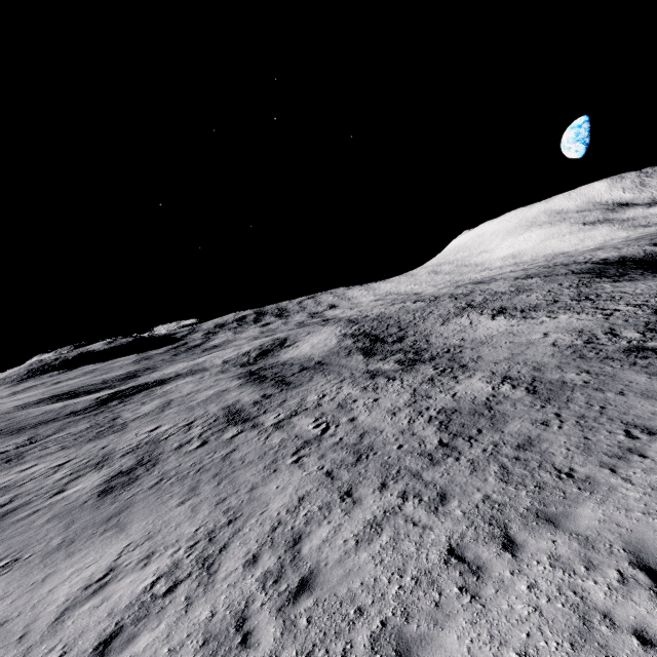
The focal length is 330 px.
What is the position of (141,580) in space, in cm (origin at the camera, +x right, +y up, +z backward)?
(-473, -636, -829)

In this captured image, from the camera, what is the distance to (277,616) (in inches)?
238

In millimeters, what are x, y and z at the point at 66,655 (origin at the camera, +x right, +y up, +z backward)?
(-5177, -6454, -6484)

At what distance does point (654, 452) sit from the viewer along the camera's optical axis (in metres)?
8.52

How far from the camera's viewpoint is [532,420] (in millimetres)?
12477

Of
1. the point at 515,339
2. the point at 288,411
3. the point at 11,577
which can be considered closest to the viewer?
the point at 11,577

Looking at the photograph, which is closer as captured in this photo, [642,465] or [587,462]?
[642,465]

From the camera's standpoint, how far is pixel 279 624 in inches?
230

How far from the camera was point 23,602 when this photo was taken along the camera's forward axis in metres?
8.70

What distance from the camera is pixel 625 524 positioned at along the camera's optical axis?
6.14m

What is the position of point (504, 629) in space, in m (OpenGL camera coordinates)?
(2.51, -4.30, -4.69)

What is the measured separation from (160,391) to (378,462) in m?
38.4

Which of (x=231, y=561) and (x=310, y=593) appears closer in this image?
(x=310, y=593)

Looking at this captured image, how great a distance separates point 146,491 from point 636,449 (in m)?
17.7

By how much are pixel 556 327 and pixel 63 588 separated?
37.0 metres

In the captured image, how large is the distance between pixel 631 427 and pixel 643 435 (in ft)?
2.37

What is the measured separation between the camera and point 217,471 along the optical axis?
14.7m

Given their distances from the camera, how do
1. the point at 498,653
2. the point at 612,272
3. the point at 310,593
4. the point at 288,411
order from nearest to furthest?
the point at 498,653, the point at 310,593, the point at 288,411, the point at 612,272

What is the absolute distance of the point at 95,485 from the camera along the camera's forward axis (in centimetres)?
1669

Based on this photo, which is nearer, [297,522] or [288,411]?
[297,522]

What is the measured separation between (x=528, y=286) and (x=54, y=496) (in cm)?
6733

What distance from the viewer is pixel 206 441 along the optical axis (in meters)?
19.5

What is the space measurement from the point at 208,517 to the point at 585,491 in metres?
10.6
